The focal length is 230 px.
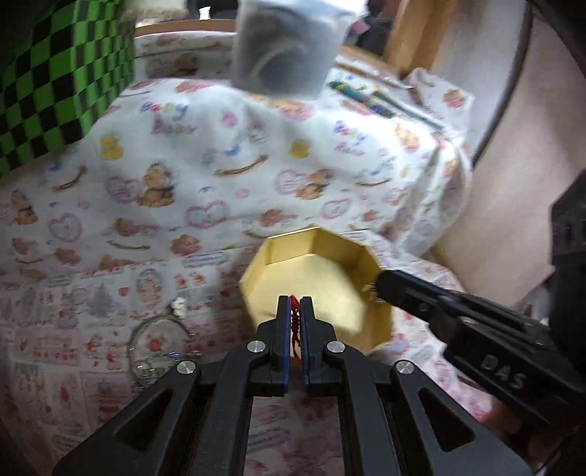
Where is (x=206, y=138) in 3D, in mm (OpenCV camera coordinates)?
(-54, -67, 124)

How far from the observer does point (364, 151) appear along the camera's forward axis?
17.0cm

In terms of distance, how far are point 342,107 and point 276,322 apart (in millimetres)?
167

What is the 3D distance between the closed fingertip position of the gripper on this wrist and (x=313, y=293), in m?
0.078

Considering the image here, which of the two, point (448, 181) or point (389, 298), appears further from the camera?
point (448, 181)

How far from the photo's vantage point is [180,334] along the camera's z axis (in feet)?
0.510

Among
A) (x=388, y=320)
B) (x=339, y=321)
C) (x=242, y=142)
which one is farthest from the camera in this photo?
(x=339, y=321)

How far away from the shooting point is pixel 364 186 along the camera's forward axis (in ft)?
0.706

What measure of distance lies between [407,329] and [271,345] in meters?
0.185

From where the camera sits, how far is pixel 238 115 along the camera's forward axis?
0.121 metres

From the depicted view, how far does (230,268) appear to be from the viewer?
0.672 ft

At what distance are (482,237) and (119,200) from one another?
1.415 ft

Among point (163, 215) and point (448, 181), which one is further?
point (448, 181)

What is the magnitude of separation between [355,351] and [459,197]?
31.8 centimetres

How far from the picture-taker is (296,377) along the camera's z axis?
0.154 meters

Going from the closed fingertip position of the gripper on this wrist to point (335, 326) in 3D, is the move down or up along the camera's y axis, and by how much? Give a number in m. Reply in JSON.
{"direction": "down", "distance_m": 0.036}

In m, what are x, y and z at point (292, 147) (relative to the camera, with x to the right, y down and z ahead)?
(0.000, -0.070, 0.153)

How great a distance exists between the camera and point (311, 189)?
200 millimetres

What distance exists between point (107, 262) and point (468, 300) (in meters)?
0.301

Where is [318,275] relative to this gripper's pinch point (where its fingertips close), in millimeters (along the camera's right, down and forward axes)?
(27, -4, 88)

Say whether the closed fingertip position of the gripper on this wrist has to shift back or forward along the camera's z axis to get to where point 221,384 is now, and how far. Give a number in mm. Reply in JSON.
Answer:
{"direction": "back", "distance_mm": 74}

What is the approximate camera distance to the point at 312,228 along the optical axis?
0.205m

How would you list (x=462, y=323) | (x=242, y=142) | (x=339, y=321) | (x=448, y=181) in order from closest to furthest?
(x=462, y=323) < (x=242, y=142) < (x=339, y=321) < (x=448, y=181)

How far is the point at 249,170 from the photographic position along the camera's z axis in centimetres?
15.9

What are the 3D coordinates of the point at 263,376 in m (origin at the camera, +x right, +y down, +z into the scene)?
(-0.009, 0.045, 0.067)

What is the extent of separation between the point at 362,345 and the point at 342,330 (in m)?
0.023

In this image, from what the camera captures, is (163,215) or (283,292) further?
(283,292)
